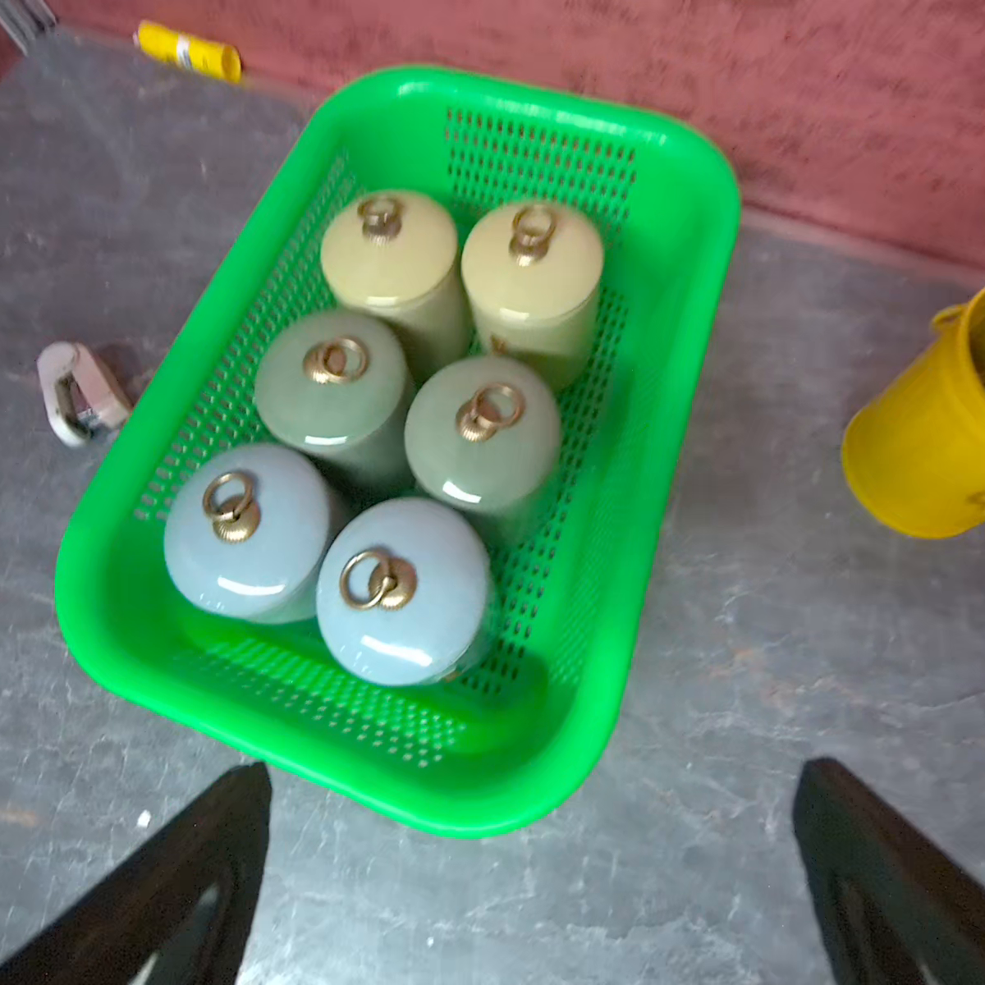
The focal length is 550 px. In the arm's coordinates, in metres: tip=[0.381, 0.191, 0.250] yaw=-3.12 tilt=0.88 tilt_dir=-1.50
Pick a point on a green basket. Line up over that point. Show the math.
Green basket: at (465, 757)
Where the gripper would land: (543, 770)
Offset right in the image ≈ -0.037 m
Offset up in the image ≈ 0.004 m
Image right, in the arm's axes = (cos(yaw), sin(yaw)) = (cos(-3.12), sin(-3.12)) = (-1.000, -0.022)
Image up, in the arm's axes = (-sin(yaw), cos(yaw)) = (0.022, -1.000)
Move = offset right × image right + offset up × image up = -0.037 × (-1.000, -0.022) + 0.004 × (0.022, -1.000) = (0.037, -0.003) m
New position = tip + move = (0.381, 0.191) + (0.037, -0.003) = (0.418, 0.188) m
Distance to move = √(0.037² + (-0.003)²) = 0.037 m
Already lined up (within 0.02 m)? 0.037 ≥ 0.02, so no
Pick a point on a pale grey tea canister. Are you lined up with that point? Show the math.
Pale grey tea canister: at (258, 515)
Where the gripper would land: (543, 770)
Offset right in the image ≈ -0.136 m
Offset up in the image ≈ 0.100 m
Image right, in the arm's axes = (cos(yaw), sin(yaw)) = (cos(-3.12), sin(-3.12)) = (-1.000, -0.022)
Image up, in the arm's axes = (-sin(yaw), cos(yaw)) = (0.022, -1.000)
Move = offset right × image right + offset up × image up = -0.136 × (-1.000, -0.022) + 0.100 × (0.022, -1.000) = (0.138, -0.097) m
New position = tip + move = (0.381, 0.191) + (0.138, -0.097) = (0.519, 0.094) m
Distance to move = √(0.138² + (-0.097)²) = 0.169 m
Lined up (within 0.02 m)? 0.169 ≥ 0.02, so no
